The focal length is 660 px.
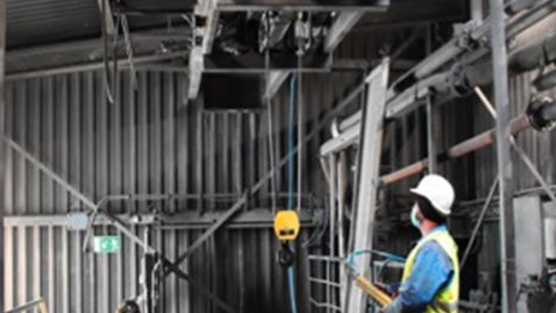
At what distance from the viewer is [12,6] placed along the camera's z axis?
9.96 m

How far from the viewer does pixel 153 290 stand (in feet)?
20.1

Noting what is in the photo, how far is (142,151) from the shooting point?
12.7 metres

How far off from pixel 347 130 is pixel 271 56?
9.49 ft

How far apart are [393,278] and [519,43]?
4.45 meters

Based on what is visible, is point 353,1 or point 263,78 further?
point 263,78

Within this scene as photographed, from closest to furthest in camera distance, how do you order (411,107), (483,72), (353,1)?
(353,1) < (483,72) < (411,107)

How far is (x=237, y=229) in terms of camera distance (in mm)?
12741

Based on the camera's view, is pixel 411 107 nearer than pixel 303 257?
Yes

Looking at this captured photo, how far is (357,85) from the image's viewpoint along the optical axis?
13.2 metres

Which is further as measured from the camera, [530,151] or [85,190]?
[85,190]

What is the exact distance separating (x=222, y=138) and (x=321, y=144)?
200 cm

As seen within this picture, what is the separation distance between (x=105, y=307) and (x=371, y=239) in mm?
6235

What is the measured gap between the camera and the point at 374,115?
8.26 meters

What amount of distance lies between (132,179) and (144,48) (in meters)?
2.53

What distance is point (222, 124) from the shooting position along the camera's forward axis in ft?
42.7

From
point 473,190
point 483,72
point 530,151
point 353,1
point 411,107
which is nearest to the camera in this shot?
point 353,1

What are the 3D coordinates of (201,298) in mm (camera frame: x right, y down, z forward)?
(-1474, 2719, 12490)

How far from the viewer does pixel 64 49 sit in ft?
39.0

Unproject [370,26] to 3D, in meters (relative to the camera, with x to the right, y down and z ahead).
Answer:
(1.61, -2.27, 11.85)

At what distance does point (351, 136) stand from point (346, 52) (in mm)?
4361

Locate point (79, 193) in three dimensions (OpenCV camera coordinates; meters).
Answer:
(-3.77, 0.71, 12.32)

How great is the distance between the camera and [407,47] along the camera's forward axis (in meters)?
13.0
